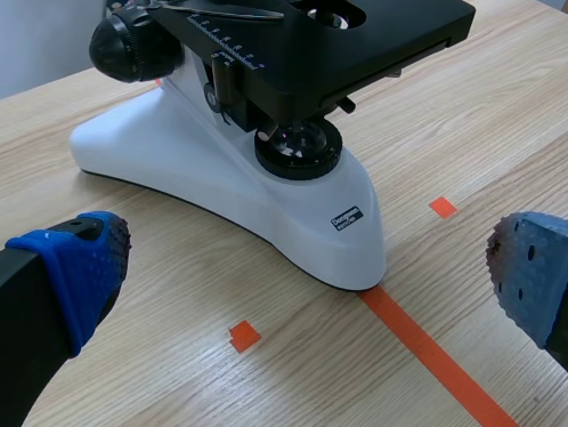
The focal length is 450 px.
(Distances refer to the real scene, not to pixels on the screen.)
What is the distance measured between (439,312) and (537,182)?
0.19m

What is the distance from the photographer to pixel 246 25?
24.1 centimetres

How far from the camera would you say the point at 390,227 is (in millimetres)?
395

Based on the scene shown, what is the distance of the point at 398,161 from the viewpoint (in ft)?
1.48

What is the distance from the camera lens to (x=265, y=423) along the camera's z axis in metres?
0.28

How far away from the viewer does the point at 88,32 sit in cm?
149.8

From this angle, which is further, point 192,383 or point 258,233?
point 258,233

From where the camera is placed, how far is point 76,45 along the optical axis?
1472 mm

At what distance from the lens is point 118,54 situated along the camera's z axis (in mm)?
306

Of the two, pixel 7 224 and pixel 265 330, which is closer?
pixel 265 330

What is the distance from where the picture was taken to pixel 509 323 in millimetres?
337

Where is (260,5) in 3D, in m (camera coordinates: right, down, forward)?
(-0.013, -0.116, 0.255)

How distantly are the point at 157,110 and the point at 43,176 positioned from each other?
0.439 feet

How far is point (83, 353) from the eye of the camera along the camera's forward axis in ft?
1.02

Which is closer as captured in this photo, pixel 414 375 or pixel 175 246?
pixel 414 375

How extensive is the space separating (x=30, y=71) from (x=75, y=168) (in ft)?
3.67

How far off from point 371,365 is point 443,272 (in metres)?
0.11

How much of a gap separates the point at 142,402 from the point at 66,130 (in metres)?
0.31

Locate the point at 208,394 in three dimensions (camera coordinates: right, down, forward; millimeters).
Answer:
(-51, 122, 296)

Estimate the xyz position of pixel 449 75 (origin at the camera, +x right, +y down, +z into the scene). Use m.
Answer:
(0.200, -0.166, 0.554)

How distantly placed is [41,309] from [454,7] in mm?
261

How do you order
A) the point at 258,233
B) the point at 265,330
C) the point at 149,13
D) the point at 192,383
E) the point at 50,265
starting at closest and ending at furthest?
1. the point at 50,265
2. the point at 149,13
3. the point at 192,383
4. the point at 265,330
5. the point at 258,233

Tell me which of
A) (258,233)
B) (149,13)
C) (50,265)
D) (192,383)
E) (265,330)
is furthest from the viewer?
(258,233)
